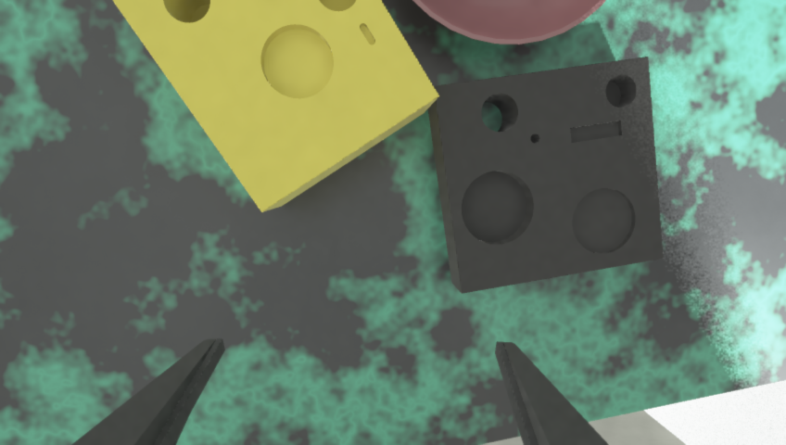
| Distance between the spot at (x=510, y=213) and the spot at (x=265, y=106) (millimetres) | 183 |
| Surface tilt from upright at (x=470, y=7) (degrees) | 59 |
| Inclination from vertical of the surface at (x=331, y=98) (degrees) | 90 |
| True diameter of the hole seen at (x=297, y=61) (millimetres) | 42 |
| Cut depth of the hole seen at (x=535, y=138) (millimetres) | 9 |
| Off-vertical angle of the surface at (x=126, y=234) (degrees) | 90 |
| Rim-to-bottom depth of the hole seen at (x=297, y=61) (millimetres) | 7 |
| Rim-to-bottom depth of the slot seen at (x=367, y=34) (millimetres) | 3 |
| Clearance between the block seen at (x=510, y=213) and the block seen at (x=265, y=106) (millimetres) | 4 |
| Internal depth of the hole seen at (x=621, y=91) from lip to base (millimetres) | 17 |
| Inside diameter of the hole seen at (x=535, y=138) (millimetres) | 7 |
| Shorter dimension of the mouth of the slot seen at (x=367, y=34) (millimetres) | 4 |
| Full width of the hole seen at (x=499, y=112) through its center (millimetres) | 26 |
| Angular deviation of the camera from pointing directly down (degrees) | 8 |
